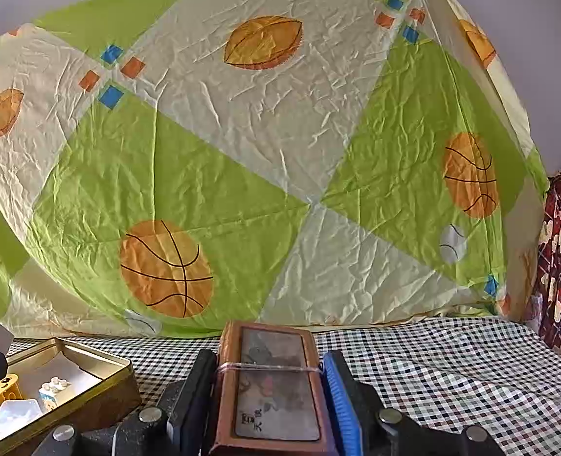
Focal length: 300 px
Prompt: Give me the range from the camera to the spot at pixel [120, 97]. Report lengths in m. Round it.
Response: Maybe 0.43m.

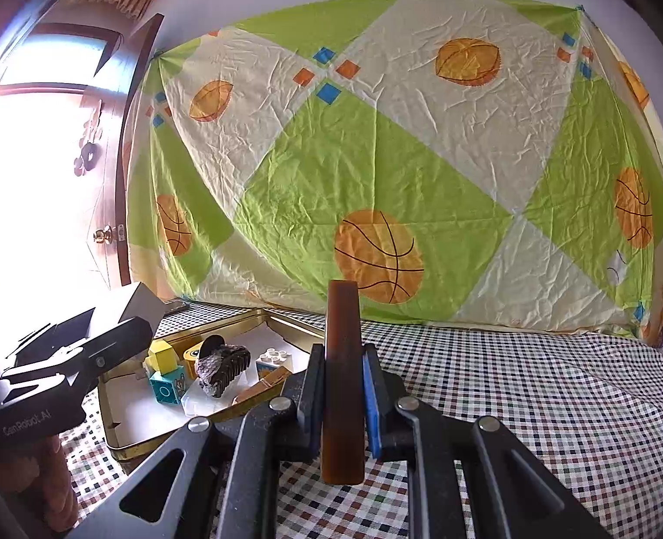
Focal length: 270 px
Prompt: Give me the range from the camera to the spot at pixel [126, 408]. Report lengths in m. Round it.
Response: Maybe 0.20m.

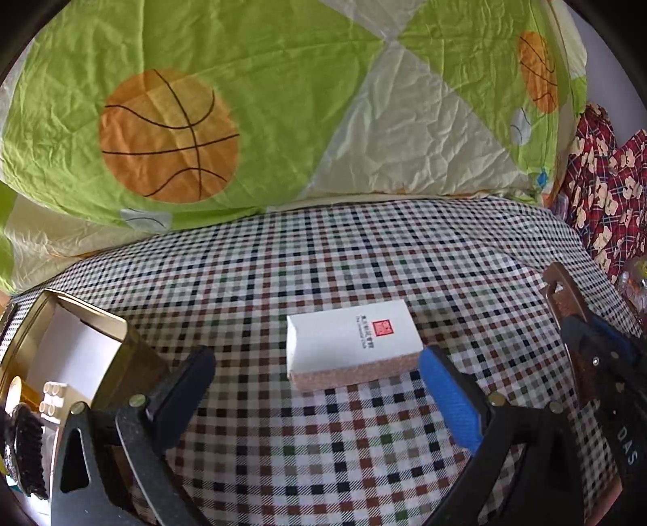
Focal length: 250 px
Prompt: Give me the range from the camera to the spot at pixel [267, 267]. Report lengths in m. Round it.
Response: Maybe 0.23m.

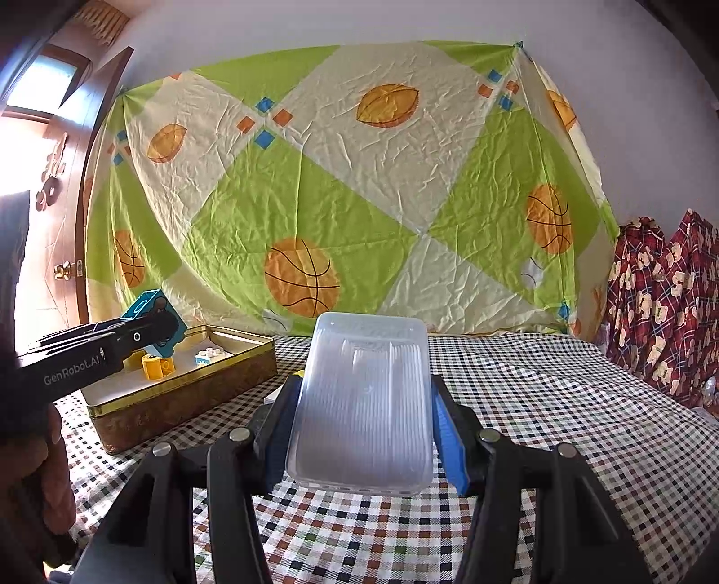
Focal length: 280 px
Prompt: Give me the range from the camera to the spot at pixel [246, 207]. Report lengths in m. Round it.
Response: Maybe 0.51m.

